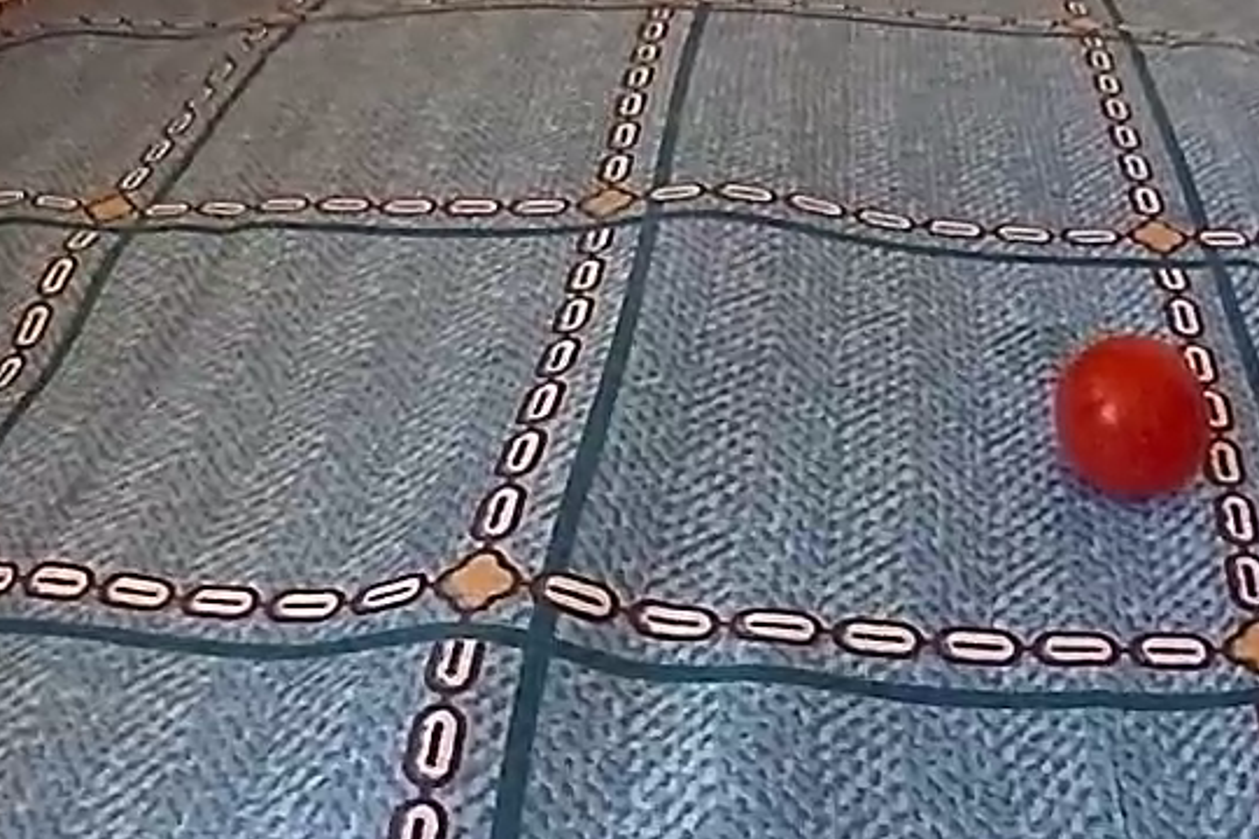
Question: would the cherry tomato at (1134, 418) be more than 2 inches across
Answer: No.

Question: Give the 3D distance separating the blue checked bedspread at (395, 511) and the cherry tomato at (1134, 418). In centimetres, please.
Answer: 12.9 centimetres

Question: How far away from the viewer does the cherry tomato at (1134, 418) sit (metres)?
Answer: The camera is 0.241 metres from the cherry tomato at (1134, 418).

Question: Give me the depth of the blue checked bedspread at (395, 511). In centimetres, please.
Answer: Depth: 24.3 centimetres.

